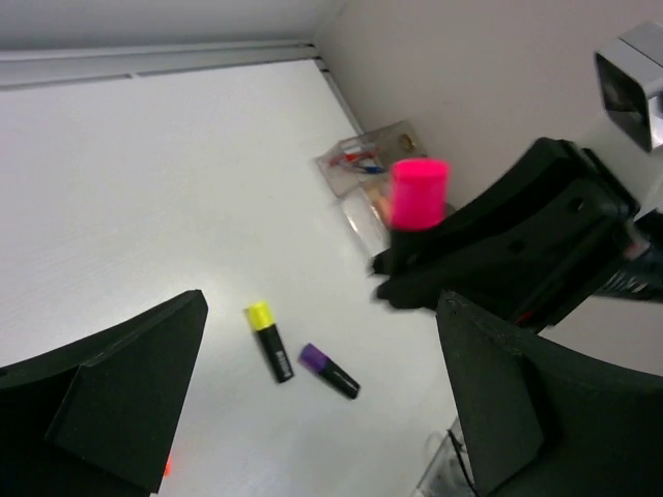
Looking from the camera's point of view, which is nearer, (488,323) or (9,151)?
(488,323)

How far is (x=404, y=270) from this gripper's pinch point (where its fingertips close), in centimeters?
10.2

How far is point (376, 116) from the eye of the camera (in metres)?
0.84

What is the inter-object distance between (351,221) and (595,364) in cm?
62.7

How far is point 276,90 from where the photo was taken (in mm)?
691

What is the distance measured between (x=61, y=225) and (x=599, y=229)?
468mm

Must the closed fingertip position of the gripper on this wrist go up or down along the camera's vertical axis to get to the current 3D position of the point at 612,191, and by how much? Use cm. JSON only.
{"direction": "up", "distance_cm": 4.6}

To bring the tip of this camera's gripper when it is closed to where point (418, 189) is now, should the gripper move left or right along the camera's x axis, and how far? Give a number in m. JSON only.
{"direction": "right", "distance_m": 0.048}

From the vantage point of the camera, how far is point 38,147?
429 millimetres

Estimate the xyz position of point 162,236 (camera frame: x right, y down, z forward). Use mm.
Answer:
(-206, -15, 482)

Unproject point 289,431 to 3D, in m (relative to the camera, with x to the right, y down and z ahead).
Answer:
(-0.057, 0.226, 0.500)

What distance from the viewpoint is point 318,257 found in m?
0.63

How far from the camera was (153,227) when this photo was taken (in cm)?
47.9

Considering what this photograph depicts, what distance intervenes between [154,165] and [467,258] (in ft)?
1.40

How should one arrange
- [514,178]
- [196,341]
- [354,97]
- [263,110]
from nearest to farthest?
[196,341] < [514,178] < [263,110] < [354,97]

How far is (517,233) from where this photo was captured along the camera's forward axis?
21.2cm

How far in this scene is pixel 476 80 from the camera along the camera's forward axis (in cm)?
70.5

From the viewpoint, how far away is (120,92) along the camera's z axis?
0.51 m

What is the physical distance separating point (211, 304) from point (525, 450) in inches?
17.85

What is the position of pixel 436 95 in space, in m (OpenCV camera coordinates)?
(0.189, -0.286, 0.755)

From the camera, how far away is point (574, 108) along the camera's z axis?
2.090ft

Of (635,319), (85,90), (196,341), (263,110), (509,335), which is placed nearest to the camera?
(509,335)

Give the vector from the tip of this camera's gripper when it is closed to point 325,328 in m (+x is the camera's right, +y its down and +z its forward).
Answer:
(-0.007, 0.097, 0.440)

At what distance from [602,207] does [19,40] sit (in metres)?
0.59

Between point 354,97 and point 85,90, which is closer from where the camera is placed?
point 85,90

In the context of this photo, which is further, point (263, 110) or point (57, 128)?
point (263, 110)

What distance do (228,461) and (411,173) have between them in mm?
395
